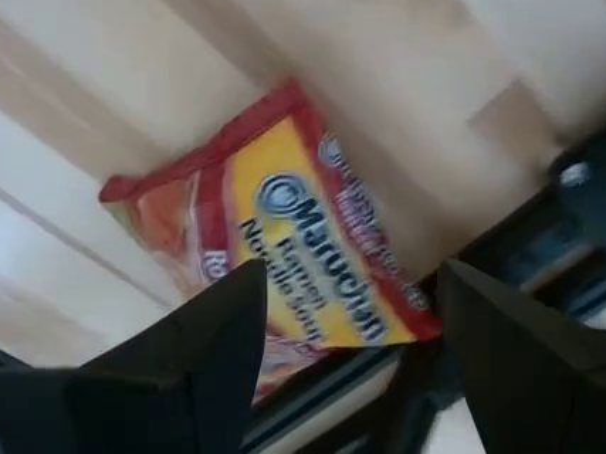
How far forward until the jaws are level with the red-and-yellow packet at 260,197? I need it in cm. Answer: 7.7
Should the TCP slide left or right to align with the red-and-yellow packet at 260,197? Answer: left
